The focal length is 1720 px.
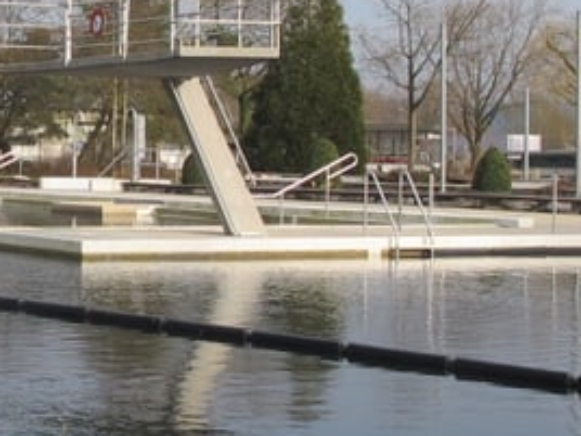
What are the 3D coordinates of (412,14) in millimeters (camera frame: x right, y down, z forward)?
(5206, -8668, 73201)

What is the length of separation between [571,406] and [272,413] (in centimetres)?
223

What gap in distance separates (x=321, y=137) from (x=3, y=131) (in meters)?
16.9

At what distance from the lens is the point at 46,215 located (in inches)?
1643

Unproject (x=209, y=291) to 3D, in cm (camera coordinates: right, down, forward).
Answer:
(-98, 89, 2092)

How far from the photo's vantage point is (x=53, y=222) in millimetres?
38475

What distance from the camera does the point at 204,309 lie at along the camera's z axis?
1869 cm

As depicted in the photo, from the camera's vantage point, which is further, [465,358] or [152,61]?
[152,61]

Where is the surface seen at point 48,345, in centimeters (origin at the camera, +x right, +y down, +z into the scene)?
(-220, 117, 1588)

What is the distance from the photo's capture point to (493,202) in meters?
46.0

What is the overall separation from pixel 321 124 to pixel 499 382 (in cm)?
4586

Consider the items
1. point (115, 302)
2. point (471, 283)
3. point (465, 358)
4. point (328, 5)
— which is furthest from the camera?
point (328, 5)

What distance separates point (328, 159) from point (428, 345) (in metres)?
37.0

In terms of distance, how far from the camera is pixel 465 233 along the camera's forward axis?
29.9m

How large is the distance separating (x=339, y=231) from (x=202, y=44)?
488 centimetres

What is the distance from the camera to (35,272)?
77.9ft

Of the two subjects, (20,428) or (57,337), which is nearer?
(20,428)

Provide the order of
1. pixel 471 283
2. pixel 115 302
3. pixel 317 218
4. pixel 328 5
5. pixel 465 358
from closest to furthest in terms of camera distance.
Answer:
pixel 465 358, pixel 115 302, pixel 471 283, pixel 317 218, pixel 328 5

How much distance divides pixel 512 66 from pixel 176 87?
53855mm

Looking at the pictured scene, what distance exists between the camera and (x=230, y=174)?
2729 cm

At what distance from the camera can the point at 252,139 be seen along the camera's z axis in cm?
6173

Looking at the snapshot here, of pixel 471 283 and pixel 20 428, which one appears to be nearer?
pixel 20 428

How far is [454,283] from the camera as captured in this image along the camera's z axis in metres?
22.8
